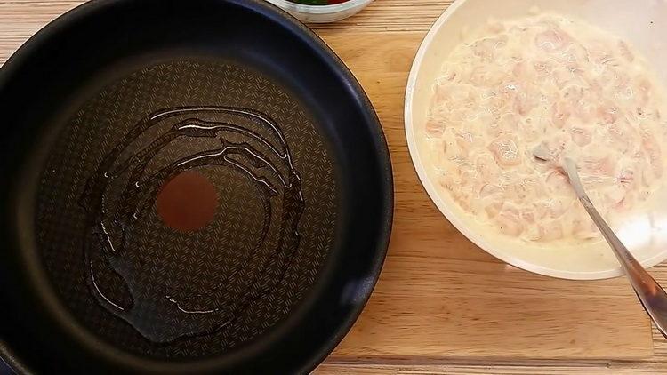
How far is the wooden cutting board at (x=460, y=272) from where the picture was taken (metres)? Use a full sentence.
Measured from the camera, the wooden cutting board at (x=460, y=272) is 0.729 m away.
